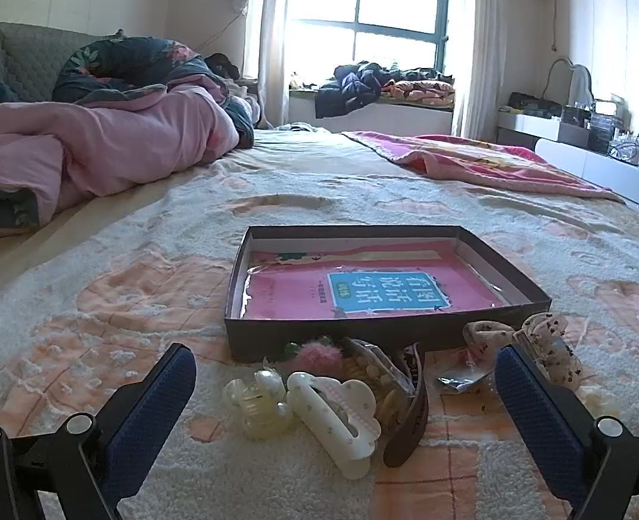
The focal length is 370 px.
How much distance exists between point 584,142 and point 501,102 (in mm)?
956

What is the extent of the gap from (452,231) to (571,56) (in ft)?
9.572

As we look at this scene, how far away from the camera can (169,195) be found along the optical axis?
2.235ft

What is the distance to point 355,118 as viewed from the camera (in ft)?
9.181

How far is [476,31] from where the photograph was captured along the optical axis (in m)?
2.357

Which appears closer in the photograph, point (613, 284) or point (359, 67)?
point (613, 284)

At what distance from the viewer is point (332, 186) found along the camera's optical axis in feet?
2.644

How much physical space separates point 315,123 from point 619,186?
2244mm

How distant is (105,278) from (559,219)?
839 mm

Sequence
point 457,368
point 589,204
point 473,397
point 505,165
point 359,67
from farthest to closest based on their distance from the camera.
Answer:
point 359,67 > point 505,165 > point 589,204 > point 457,368 > point 473,397

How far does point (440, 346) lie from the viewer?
0.986 ft

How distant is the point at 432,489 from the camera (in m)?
0.178

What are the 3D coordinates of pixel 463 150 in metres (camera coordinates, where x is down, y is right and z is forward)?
(-0.441, 0.576, 1.358)

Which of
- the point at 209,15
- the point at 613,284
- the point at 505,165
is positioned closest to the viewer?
the point at 613,284

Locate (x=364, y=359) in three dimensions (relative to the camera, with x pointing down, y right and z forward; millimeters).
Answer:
(68, 30, 244)

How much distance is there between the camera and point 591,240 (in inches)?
22.03

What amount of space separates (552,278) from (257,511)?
18.33 inches

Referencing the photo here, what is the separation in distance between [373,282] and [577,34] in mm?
3112

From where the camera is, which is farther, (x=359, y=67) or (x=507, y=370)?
(x=359, y=67)

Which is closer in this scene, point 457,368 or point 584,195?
point 457,368

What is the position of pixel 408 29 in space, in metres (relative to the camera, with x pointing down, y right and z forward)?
(-2.268, 0.846, 3.034)

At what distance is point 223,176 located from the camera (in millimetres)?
830

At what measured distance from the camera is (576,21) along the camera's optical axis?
1.933 meters
